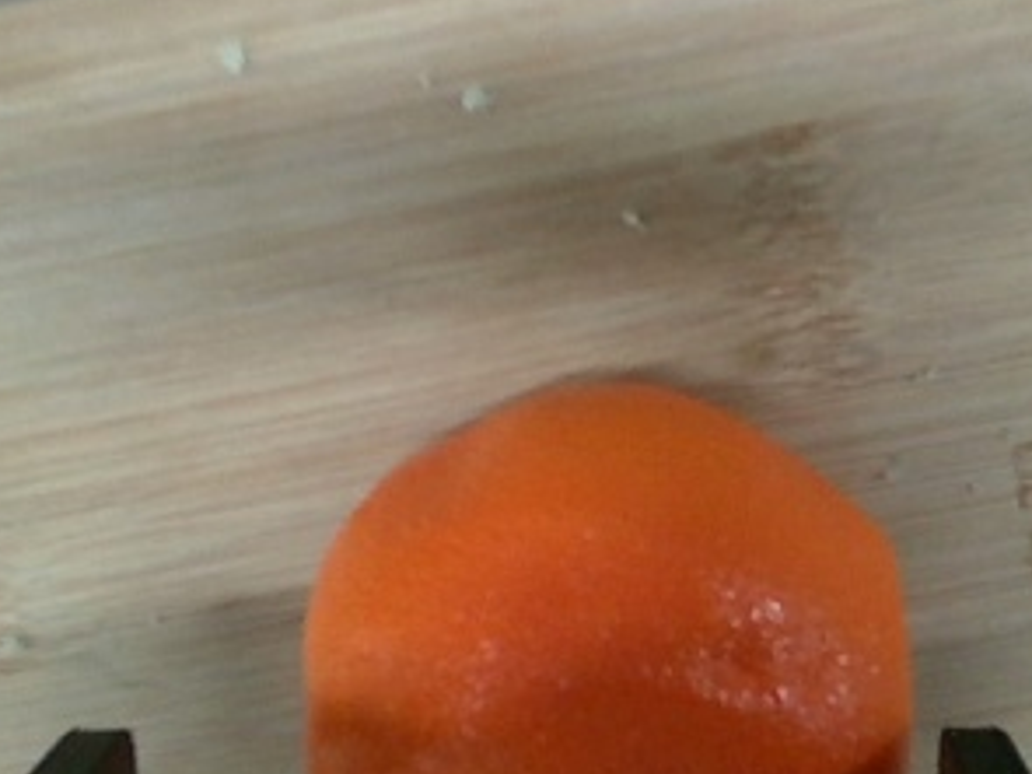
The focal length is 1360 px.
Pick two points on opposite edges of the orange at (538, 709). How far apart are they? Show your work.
Real size: about 6.7 cm
Endpoints: (309, 709), (911, 709)
Apparent size = 911 - 309 = 602 px
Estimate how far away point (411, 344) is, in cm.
18.3
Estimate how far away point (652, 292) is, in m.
0.182
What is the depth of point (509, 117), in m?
0.177
